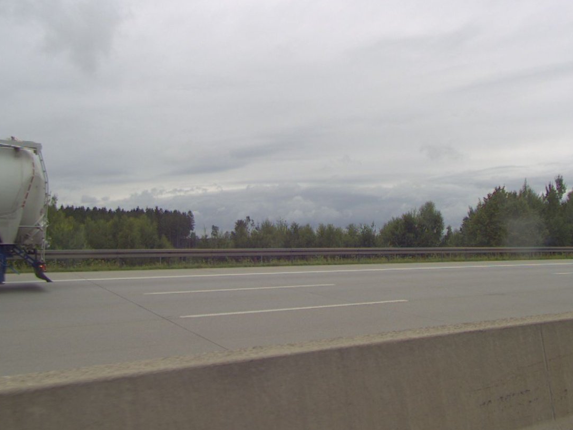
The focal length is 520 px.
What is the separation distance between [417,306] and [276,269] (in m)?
8.24

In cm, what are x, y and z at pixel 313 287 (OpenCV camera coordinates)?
(74, 193, 1448)

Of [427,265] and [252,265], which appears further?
[427,265]

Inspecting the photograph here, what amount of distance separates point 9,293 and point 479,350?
460 inches

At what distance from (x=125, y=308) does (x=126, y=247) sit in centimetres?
1025

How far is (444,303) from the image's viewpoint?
12.1 metres

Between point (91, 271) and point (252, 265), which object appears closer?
point (91, 271)

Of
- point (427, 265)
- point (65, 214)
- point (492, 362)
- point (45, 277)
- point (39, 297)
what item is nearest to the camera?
point (492, 362)

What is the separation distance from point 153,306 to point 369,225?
6670 centimetres

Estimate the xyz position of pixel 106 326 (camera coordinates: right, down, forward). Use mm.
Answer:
(-3023, 1792, 8555)

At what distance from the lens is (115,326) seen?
8651 mm

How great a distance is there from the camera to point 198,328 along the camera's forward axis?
28.3 feet

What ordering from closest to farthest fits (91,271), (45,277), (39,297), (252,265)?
(39,297) < (45,277) < (91,271) < (252,265)

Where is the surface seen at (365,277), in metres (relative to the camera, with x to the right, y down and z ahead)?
(2.60, 2.00, 17.22)

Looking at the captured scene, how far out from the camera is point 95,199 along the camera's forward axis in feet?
46.3

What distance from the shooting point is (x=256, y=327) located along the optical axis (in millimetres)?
8773

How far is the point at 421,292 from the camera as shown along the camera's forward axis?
1402 cm

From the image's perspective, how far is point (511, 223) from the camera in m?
43.0

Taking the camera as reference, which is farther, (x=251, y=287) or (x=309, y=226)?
(x=309, y=226)

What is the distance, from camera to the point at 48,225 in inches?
525

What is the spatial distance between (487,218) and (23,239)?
1532 inches

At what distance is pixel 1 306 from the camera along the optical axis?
1023cm

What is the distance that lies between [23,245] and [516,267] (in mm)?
19431
